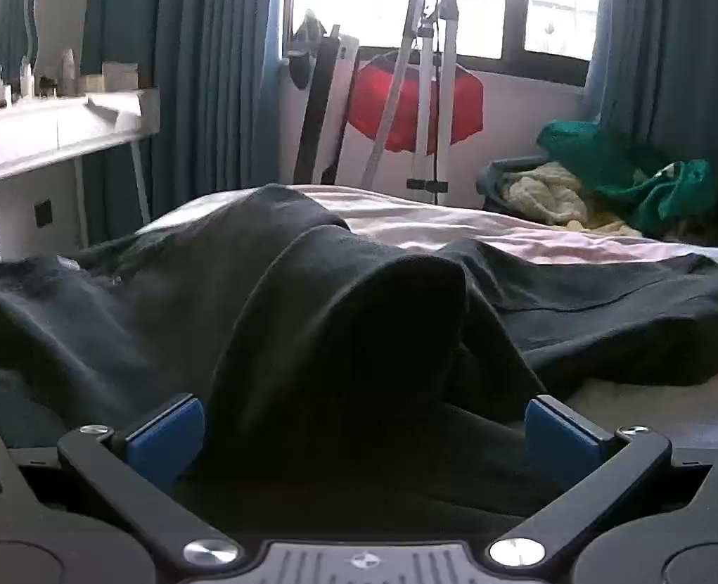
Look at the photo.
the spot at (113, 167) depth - 6.6 feet
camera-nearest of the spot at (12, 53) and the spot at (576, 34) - the spot at (12, 53)
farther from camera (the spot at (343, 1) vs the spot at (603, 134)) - the spot at (343, 1)
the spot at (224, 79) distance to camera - 6.2 feet
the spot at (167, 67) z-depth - 6.3 feet
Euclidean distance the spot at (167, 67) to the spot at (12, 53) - 2.1 feet
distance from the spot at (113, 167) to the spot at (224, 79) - 1.9 feet
